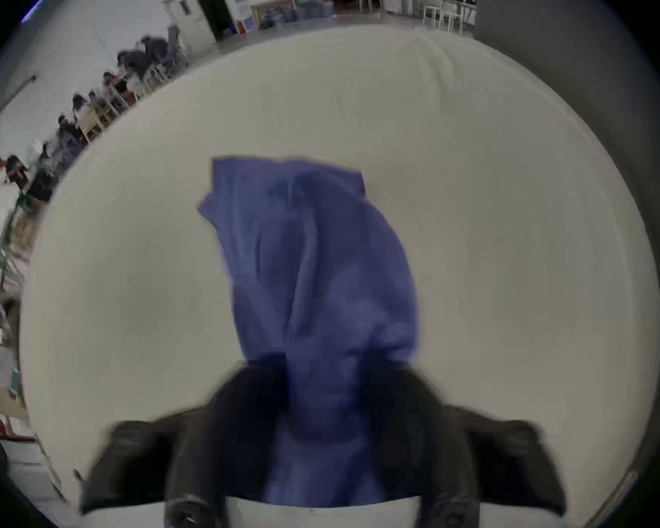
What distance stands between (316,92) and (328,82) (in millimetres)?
31

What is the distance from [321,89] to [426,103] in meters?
0.125

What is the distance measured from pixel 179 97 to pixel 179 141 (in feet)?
0.830

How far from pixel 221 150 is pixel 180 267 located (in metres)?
0.126

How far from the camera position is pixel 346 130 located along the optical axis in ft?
0.570

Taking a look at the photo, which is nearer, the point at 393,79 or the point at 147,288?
the point at 147,288

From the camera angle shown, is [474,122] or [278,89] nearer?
[474,122]

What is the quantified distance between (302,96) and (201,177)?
15.1 centimetres

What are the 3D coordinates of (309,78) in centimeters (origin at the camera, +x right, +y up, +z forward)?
(-2.6, 25.2, 22.3)

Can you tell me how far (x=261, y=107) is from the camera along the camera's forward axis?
206mm

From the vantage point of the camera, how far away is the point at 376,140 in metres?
0.171

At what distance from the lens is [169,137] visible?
22.4 cm

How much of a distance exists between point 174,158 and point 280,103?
145mm

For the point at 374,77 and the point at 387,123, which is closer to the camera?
the point at 387,123

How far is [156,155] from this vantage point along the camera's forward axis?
21.1cm

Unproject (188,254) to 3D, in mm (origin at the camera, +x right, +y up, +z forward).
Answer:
(-117, 8, 154)

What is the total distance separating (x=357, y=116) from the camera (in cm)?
17.9

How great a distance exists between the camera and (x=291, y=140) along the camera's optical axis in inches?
6.90

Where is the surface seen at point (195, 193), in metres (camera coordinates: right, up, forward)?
(-0.123, 0.065, 0.167)

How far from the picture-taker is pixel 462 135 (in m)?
0.168

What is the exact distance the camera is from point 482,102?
6.92 inches
